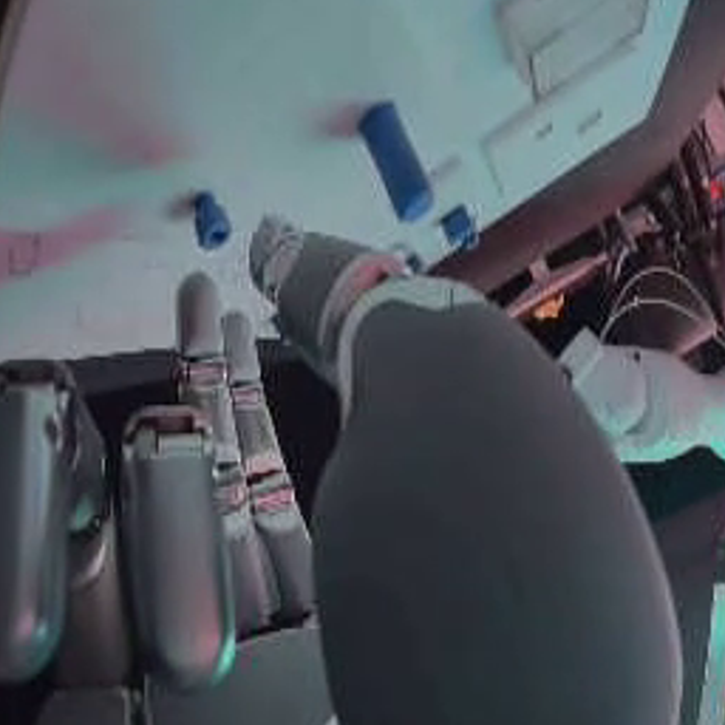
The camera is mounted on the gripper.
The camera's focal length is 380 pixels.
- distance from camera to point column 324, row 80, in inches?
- about 5.2 in
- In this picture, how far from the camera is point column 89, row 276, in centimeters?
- about 14.5 cm
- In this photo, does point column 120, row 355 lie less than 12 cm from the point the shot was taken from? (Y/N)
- N
